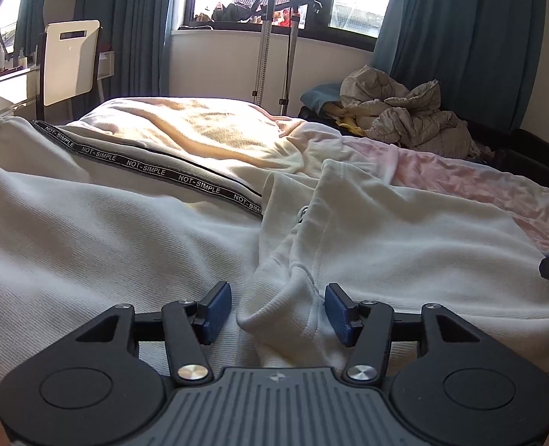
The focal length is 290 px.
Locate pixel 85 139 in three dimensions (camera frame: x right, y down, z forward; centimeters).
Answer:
(-18.1, -7.9, 22.3)

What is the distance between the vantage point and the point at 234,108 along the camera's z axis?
1.375 ft

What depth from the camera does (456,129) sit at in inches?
41.76

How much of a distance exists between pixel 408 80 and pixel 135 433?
5.660 feet

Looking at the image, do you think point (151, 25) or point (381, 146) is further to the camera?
point (151, 25)

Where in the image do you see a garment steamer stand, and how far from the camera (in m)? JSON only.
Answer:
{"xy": [265, 40], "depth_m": 1.107}

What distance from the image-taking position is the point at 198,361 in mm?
66

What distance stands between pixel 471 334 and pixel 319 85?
1.48m

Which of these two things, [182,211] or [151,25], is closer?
[182,211]

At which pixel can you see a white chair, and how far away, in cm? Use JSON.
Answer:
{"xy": [69, 60], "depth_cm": 78.4}

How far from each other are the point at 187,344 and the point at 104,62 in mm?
1691

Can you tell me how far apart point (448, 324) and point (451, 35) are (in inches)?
71.71

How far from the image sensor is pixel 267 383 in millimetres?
60

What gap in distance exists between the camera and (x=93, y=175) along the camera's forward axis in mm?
214

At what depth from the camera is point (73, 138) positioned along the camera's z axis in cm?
21.8

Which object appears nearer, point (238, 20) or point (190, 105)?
point (190, 105)

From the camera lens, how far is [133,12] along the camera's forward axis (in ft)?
3.76

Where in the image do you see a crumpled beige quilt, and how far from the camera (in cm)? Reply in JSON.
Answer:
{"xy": [404, 117], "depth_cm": 105.4}

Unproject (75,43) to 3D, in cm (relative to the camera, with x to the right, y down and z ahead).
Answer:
(-79.4, -70.9, 76.3)

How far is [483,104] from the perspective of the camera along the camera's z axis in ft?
4.48
